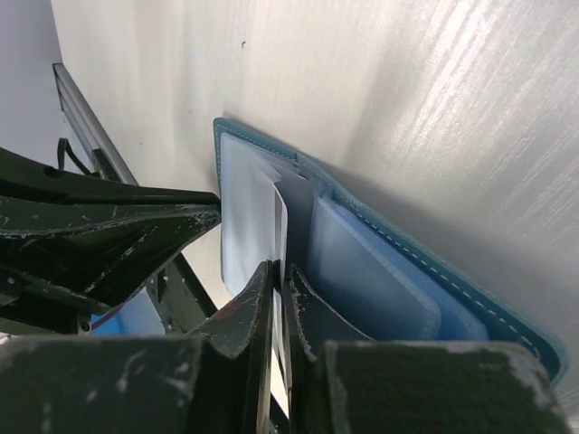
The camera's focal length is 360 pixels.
Operator: Give me the depth of the spot at pixel (x=551, y=69). I need it in cm. Reply in plain English.
Robot: Close to 6.8 cm.
Operator: Measured from the camera, is the spot at pixel (x=43, y=54) farther than the spot at pixel (x=348, y=23)? (yes/no)
Robot: yes
Operator: Could you estimate how far the spot at pixel (x=403, y=334) is from the camera? I need it in cm. Reply in plain English.
Robot: 9.9 cm.
Operator: Which is further off, the spot at pixel (x=553, y=145) or the spot at pixel (x=185, y=195)? Reply in plain English.
Robot: The spot at pixel (x=185, y=195).
